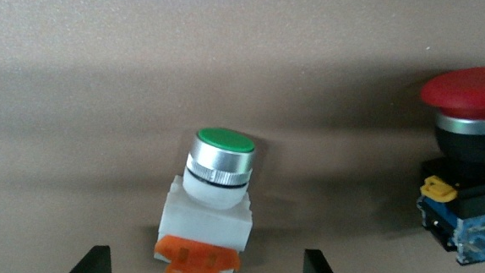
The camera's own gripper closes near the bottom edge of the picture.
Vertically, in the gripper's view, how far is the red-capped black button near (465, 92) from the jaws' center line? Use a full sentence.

According to the wrist camera, the red-capped black button near (465, 92) sits relative to the claw's center line at 8.5 cm up.

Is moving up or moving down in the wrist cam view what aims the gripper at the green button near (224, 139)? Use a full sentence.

Aiming the end effector at the green button near (224, 139) requires, in the camera image, a move up.

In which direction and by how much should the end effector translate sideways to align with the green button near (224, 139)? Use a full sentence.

Taken left-right from the claw, the green button near (224, 139) is located 0.9 cm to the right.

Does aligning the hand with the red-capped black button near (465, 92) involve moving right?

yes

